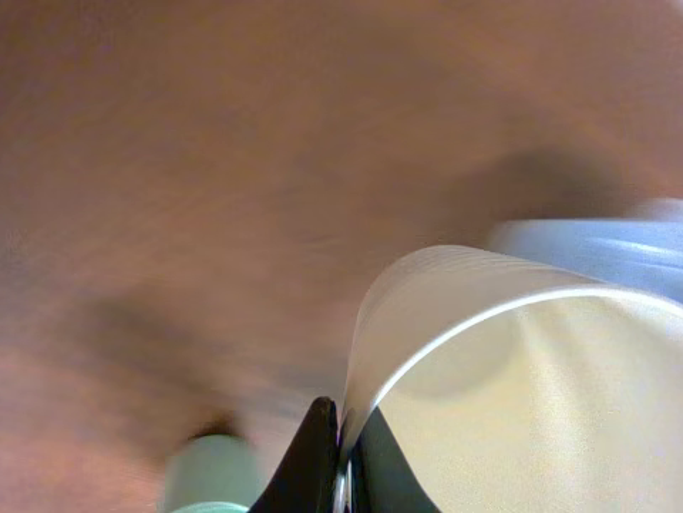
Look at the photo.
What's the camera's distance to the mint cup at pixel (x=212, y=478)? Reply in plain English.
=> The range from the camera to the mint cup at pixel (x=212, y=478) is 24.6cm.
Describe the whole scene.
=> A gripper with dark, pointed fingers is holding a cream cup by its rim above a blurry brown surface. Part of a pale green cup shows at the bottom, and a light blue object is partly hidden behind the cream cup on the right.
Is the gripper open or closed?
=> The gripper is closed, with its dark fingertips pinching the cup's wall.
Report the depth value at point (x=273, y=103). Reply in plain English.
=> From the viewpoint of this photo, point (x=273, y=103) is 26.7cm away.
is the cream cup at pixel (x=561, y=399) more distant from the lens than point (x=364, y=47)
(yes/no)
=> no
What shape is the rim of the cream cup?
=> The rim of the cream cup is round.
